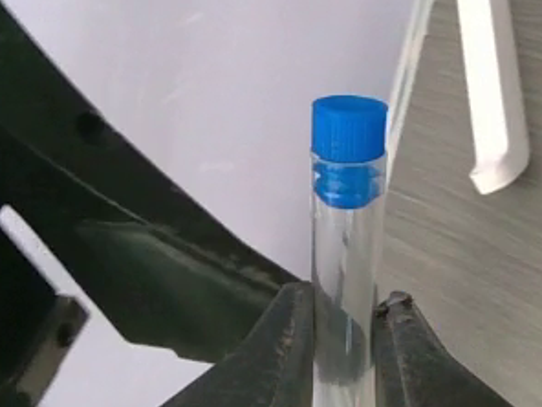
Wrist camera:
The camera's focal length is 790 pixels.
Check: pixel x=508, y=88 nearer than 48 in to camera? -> Yep
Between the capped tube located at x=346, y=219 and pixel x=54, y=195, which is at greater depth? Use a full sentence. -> Of the capped tube located at x=346, y=219 and pixel x=54, y=195, the more remote from the camera is pixel x=54, y=195.
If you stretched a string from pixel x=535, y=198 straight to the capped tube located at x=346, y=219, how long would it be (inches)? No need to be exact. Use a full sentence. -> Measured in 3D, the distance from pixel x=535, y=198 to the capped tube located at x=346, y=219 is 15 in.
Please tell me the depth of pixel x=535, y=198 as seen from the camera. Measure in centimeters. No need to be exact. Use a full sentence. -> Relative to the camera, pixel x=535, y=198 sits at a depth of 48 cm.
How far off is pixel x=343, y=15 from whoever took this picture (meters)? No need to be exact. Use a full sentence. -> Pixel x=343, y=15 appears at a camera distance of 0.65 m.
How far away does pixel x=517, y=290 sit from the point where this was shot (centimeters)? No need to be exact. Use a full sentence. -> The distance from the camera to pixel x=517, y=290 is 48 cm.
